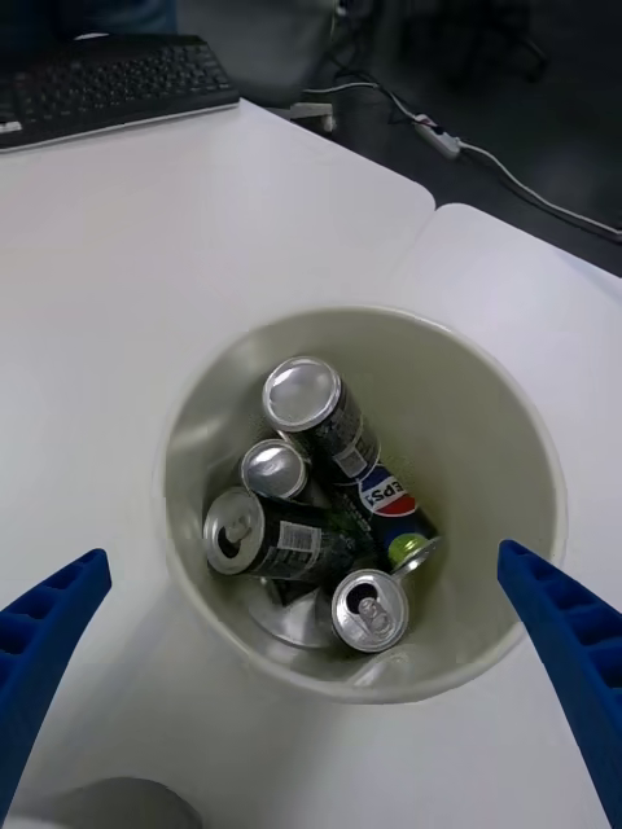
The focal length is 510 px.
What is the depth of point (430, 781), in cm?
38.9
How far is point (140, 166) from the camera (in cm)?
68.7
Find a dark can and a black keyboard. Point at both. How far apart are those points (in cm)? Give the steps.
Dark can: at (310, 402), depth ≈ 31.7 cm
Black keyboard: at (78, 87), depth ≈ 72.9 cm
Difference in the image plane ≈ 57.5 cm
Depth difference = 72.9 - 31.7 = 41.2 cm
Straight-line distance = sqrt(difference in the image plane^2 + depth difference^2) = sqrt(57.5^2 + 41.2^2) = 70.7 cm
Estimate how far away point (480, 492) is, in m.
0.338
